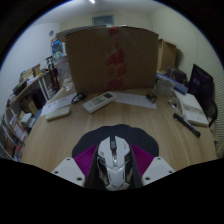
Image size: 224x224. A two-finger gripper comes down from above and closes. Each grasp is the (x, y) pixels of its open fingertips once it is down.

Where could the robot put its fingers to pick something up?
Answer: [[143, 94], [159, 102]]

